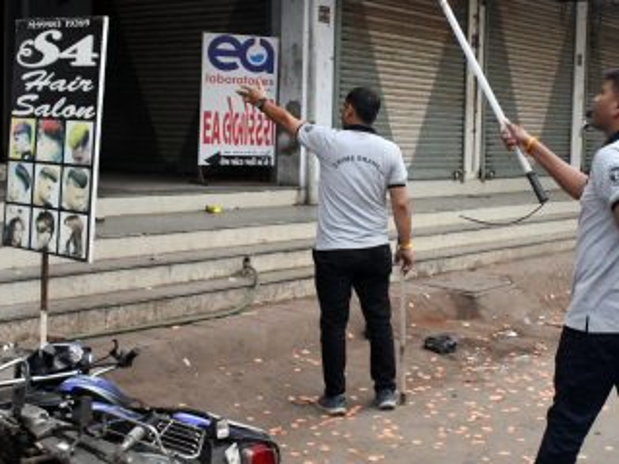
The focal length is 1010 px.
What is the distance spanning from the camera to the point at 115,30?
13.0 meters

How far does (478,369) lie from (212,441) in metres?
3.71

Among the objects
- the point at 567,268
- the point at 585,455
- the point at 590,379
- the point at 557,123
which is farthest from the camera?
the point at 557,123

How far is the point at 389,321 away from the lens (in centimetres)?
652

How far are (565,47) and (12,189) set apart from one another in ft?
38.9

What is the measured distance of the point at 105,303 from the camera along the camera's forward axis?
7.21m

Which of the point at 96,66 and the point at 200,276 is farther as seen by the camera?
the point at 200,276

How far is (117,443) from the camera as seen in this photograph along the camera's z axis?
4535mm

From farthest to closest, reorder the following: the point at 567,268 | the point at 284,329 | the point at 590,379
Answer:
the point at 567,268, the point at 284,329, the point at 590,379

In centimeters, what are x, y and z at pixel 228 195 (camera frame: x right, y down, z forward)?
(-81, -37, 1049)

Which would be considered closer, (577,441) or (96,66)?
(577,441)

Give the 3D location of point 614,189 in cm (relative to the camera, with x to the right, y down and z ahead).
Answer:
(120, -17, 391)

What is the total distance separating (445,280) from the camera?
401 inches

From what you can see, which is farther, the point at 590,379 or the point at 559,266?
the point at 559,266

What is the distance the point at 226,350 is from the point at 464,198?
6601mm

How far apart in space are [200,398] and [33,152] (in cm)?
187

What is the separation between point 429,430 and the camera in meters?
6.14

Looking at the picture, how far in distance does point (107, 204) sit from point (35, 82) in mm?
3553

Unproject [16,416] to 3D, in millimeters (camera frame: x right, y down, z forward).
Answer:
(-1263, 804, 4615)

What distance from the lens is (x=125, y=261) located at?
315 inches

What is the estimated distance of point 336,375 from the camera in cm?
642

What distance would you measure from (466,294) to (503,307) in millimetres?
463

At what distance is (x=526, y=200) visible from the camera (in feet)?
44.9
